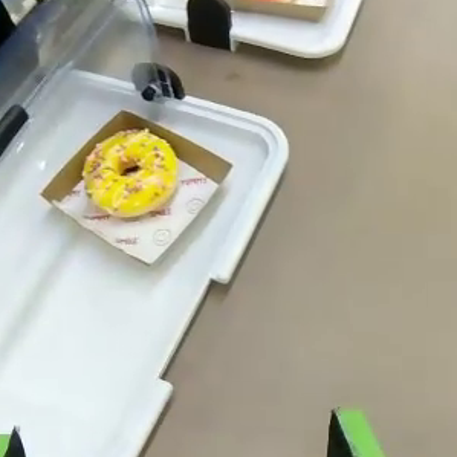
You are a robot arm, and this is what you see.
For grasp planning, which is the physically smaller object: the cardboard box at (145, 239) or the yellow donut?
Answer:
The yellow donut
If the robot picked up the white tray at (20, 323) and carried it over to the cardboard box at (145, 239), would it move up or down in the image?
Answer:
Up
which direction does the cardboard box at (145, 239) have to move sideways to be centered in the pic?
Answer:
Right
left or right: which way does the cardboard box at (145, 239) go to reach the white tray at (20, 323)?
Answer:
Left
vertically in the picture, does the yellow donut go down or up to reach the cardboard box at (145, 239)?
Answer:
Down
